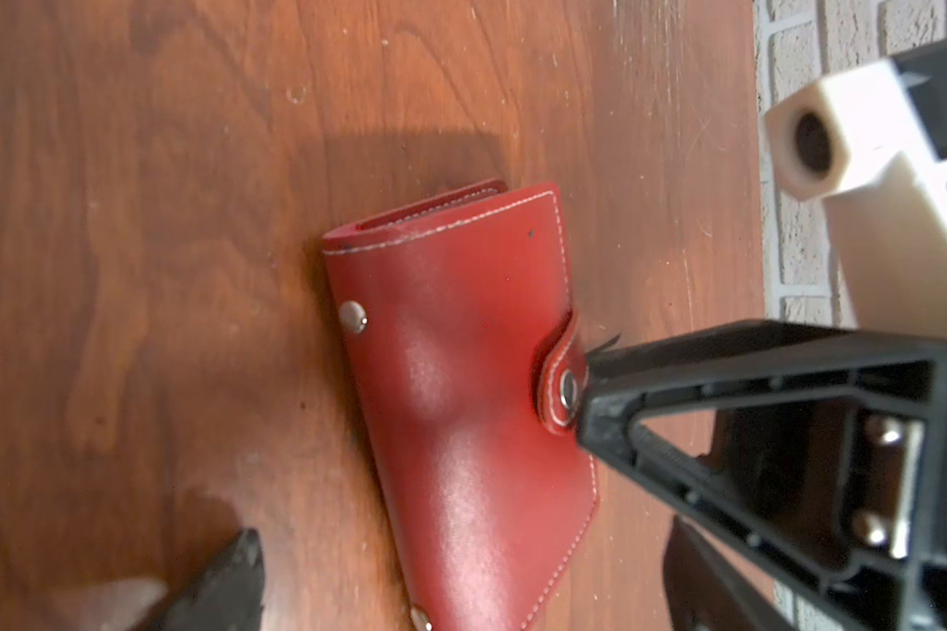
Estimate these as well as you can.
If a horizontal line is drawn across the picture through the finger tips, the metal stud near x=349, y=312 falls above it.
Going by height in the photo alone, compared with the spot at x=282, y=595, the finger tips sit higher.
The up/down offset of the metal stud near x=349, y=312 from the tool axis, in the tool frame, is 1.3 inches up.
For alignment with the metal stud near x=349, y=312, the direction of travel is left.
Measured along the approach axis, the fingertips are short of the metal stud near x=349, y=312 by 1.1 inches.
